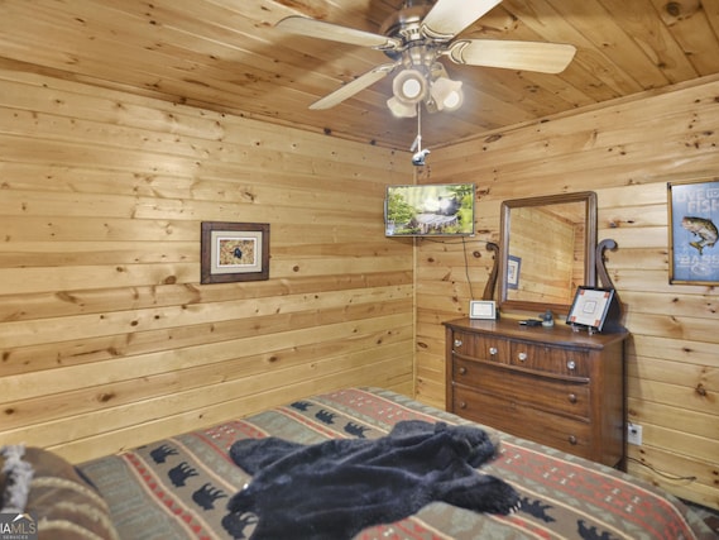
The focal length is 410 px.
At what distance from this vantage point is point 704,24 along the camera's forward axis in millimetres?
1692

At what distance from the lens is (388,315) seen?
11.6 feet

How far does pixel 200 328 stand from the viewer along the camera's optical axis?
2507 millimetres

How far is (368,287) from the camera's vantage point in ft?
11.1

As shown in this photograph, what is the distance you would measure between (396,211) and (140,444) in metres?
2.37

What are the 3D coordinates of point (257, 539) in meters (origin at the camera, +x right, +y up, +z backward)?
(-0.26, -0.67, -1.03)

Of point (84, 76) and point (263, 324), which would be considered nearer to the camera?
point (84, 76)

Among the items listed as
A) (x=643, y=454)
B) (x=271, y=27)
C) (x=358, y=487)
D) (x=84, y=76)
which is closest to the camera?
(x=358, y=487)

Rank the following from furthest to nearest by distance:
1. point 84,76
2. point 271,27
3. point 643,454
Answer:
point 643,454, point 84,76, point 271,27

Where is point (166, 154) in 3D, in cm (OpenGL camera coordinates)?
(-110, 66, -235)

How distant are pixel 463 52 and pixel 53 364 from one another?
2317 mm

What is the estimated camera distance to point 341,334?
10.6 ft

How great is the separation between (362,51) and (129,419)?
7.37 ft

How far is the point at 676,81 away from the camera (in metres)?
2.26

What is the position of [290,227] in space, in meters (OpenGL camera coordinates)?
(-0.49, 0.30, -2.91)

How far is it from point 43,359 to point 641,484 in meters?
2.54

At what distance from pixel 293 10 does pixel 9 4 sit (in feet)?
3.33

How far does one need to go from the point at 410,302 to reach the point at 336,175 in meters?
1.31

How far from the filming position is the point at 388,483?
124 cm

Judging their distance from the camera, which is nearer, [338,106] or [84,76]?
[84,76]

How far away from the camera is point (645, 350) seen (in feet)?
8.02

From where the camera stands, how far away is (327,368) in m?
3.14

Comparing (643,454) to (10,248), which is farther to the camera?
(643,454)
